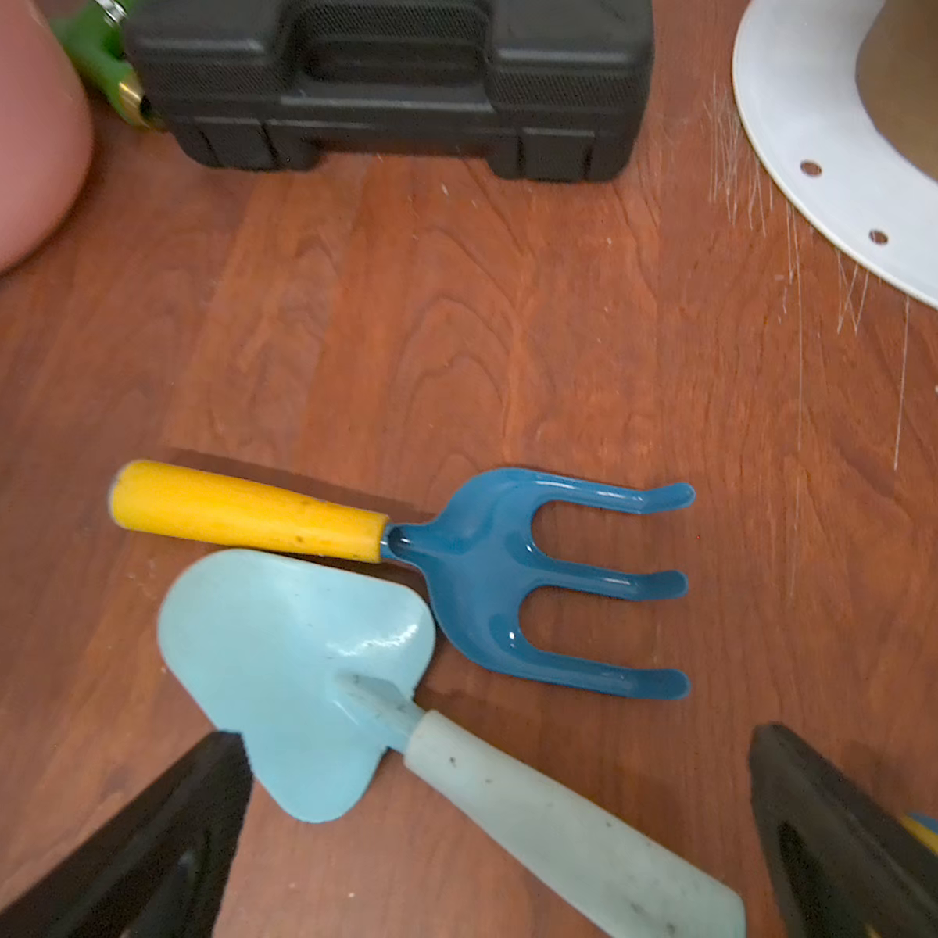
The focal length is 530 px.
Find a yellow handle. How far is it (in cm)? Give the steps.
Location: (162, 499)
Edge pixels: (111, 490), (382, 537)
Size in the image = √((382 - 111)² + (537 - 490)²) = 275 px
Actual size ≈ 10.1 cm
Distance from the camera = focal length × actual size / size in the image = 530 × 10.1 / 275 = 19.5 cm
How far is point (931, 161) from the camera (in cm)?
25.9
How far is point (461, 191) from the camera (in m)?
0.27
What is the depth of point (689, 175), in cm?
27.2
